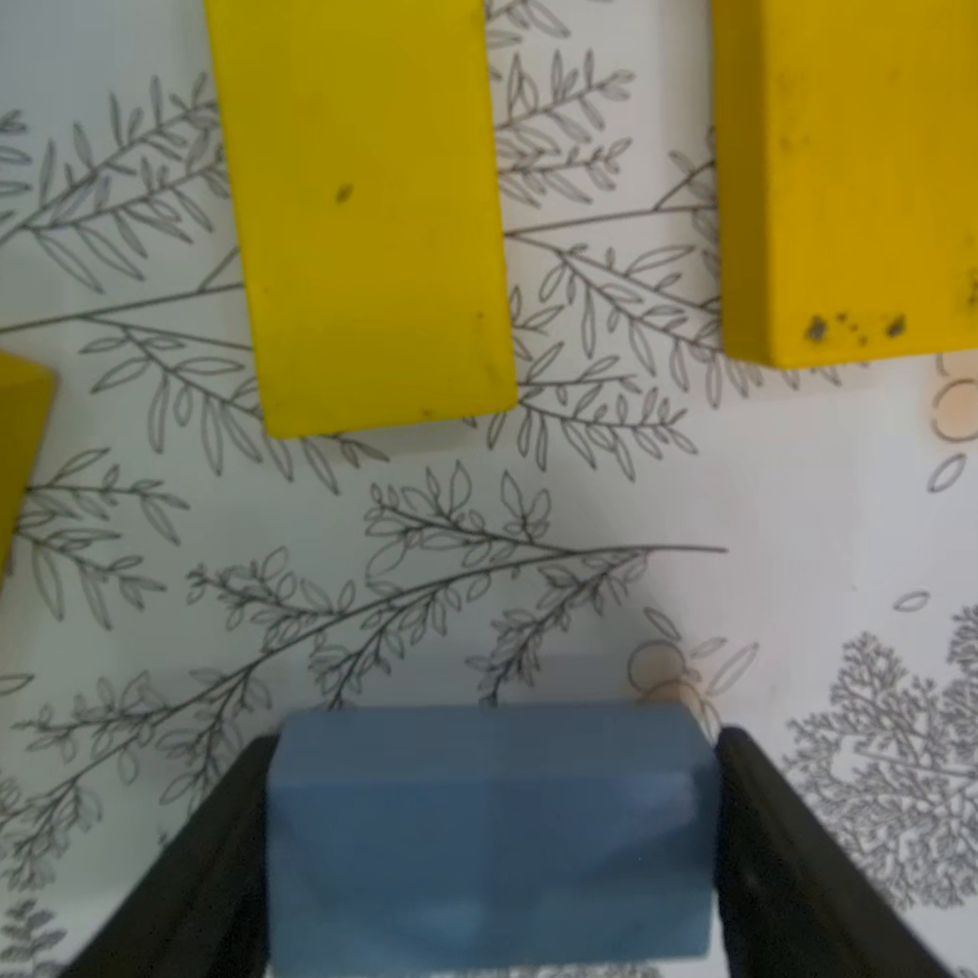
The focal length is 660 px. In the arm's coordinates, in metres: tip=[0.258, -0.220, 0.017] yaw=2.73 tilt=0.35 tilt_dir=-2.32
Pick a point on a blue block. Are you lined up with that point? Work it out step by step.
Blue block: pixel (490, 832)
Spot straight below the gripper: (488, 765)
Offset right in the image ≈ -0.001 m
Offset up in the image ≈ 0.000 m
Image right, in the arm's axes = (cos(yaw), sin(yaw)) = (cos(2.73), sin(2.73)) = (-0.916, 0.400)
Image up, in the arm's axes = (-sin(yaw), cos(yaw)) = (-0.400, -0.916)
Move = offset right · image right + offset up · image up = -0.001 · (-0.916, 0.400) + 0.000 · (-0.400, -0.916) = (0.001, 0.000) m
Goal = tip + move = (0.258, -0.220) + (0.001, 0.000) = (0.259, -0.220) m
Length of the move = √(0.001² + 0.000²) = 0.001 m
Lined up (within 0.02 m)? 0.001 < 0.02, so yes
